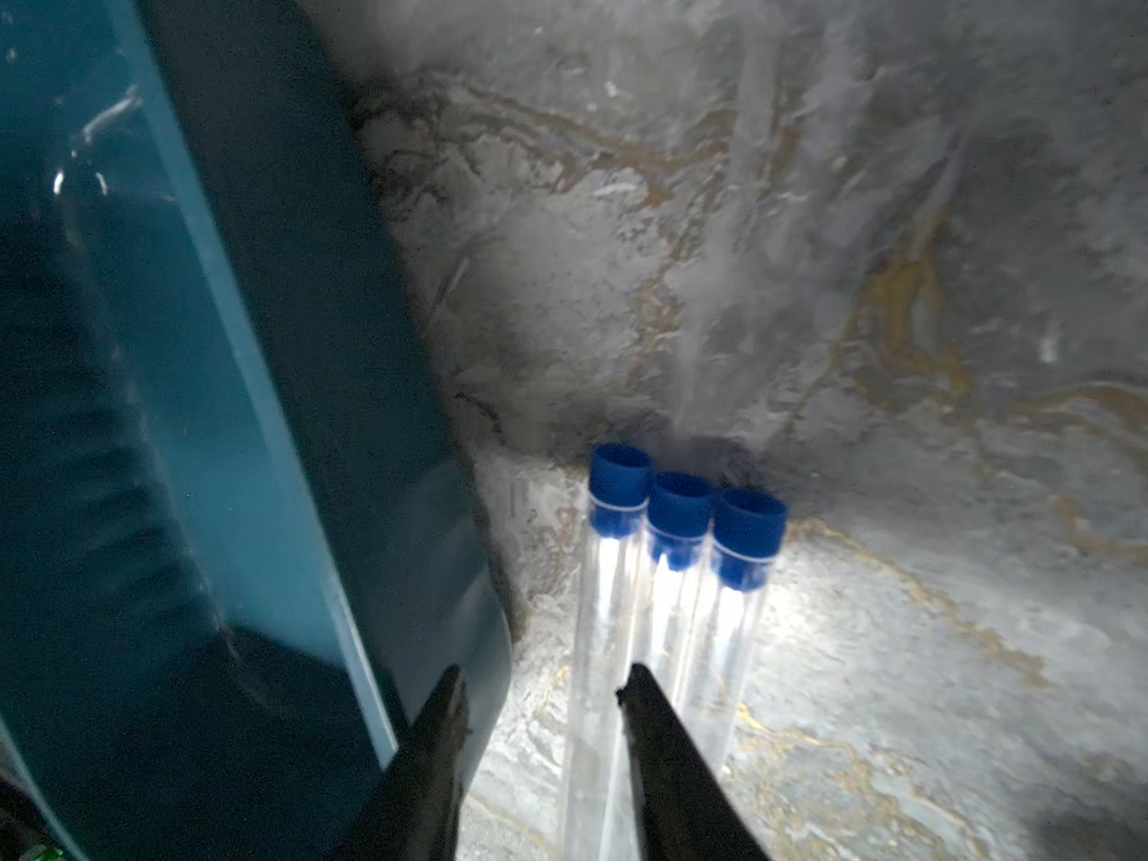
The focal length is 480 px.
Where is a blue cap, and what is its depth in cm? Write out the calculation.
Position in the image: (620, 468)
Opposite edges: (589, 486), (646, 496)
Size in pixels = √((646 − 589)² + (496 − 486)²) = 58 px
Actual size ≈ 1.4 cm
Distance from the camera = focal length × actual size ÷ size in pixels = 480 × 1.4 ÷ 58 = 11.6 cm
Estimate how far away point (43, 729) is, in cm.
16.0
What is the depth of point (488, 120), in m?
0.121
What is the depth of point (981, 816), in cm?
11.6
